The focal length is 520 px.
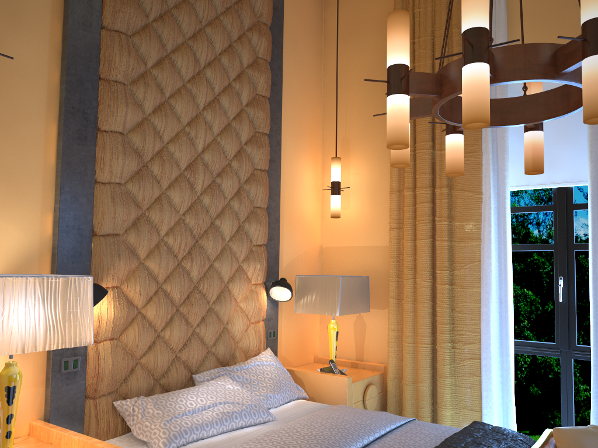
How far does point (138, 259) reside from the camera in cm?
305

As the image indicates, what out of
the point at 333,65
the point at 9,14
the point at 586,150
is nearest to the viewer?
the point at 9,14

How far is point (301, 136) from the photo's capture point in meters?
4.61

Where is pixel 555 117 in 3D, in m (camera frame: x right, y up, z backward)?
(1.11, 0.51, -2.24)

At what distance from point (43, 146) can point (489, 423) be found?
11.1 feet

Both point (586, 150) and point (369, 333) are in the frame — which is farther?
point (369, 333)

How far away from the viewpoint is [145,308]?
3.08m

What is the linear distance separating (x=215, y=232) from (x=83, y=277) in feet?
4.66

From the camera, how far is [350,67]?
4769mm

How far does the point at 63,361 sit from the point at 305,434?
1.30 meters

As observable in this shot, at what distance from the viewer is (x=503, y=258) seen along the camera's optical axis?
12.5ft

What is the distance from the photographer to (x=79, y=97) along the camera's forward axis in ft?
9.15

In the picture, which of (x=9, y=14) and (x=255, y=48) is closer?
(x=9, y=14)

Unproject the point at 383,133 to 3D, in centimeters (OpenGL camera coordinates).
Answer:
(74, 89, -453)

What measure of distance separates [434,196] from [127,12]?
8.31ft

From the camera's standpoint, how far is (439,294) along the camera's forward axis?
3.93 meters

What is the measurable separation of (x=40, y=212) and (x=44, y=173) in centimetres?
20

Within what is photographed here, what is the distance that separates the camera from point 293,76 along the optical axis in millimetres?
4538

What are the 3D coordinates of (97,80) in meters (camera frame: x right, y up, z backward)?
(-1.12, 0.86, -2.88)

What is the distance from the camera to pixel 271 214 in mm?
4139

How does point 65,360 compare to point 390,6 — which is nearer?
point 65,360

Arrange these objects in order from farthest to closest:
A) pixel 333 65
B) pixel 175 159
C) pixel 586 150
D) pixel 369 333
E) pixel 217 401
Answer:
pixel 333 65 > pixel 369 333 > pixel 586 150 > pixel 175 159 > pixel 217 401

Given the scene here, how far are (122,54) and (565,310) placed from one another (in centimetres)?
349
